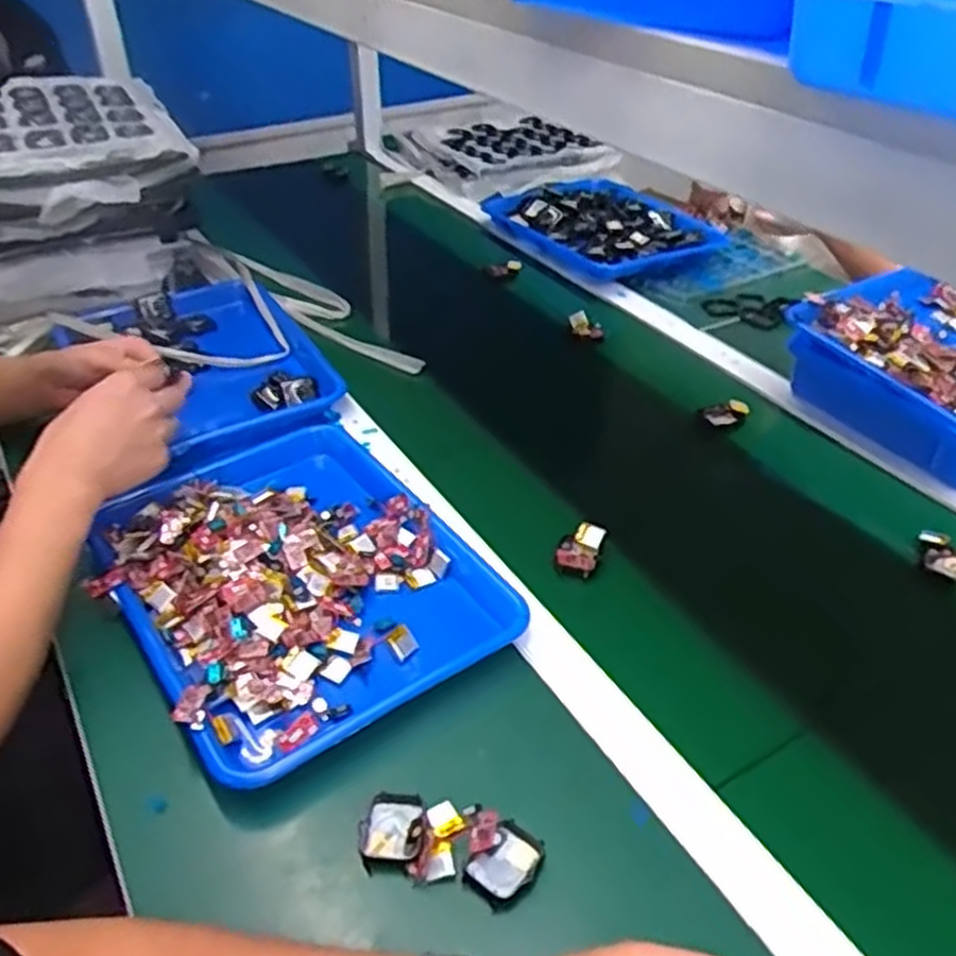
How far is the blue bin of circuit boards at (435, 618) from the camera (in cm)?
67.7
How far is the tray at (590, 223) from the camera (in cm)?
127.8
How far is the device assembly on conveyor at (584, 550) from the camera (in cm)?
70.7
